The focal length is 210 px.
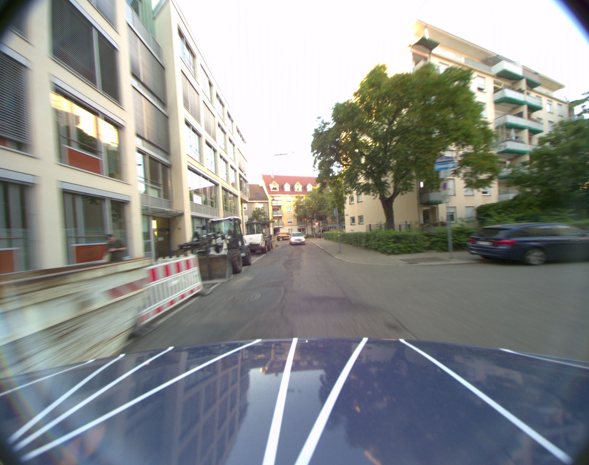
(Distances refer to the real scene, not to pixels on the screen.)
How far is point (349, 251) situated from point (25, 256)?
1404 centimetres

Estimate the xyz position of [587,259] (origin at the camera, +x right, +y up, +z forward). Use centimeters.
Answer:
(988, -82, 699)

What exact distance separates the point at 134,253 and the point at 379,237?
12250 mm

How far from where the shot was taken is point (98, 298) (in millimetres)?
2461

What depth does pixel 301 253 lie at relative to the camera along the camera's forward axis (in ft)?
50.2

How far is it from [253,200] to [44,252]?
156 ft

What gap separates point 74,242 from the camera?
6.74m

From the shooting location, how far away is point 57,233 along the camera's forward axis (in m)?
6.10

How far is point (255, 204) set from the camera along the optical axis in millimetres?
52437

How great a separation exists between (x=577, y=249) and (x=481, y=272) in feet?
10.6

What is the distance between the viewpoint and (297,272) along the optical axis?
855 centimetres

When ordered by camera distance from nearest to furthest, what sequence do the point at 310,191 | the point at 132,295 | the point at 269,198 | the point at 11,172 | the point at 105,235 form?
the point at 132,295
the point at 11,172
the point at 105,235
the point at 310,191
the point at 269,198

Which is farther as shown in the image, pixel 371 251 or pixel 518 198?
pixel 518 198

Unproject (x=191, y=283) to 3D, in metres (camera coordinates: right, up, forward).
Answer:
(-2.67, -1.26, 5.32)

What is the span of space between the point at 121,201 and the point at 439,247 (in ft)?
49.0

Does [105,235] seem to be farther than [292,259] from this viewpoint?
No

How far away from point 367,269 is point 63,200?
10736mm

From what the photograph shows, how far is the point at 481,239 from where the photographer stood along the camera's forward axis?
789 cm

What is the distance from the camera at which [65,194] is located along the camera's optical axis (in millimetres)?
6409

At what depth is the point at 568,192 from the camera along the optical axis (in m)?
12.7

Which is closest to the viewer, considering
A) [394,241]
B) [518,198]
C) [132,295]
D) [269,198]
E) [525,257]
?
[132,295]

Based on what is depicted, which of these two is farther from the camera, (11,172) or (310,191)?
(310,191)

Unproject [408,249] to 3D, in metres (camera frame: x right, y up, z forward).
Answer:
(5.98, -0.79, 10.97)
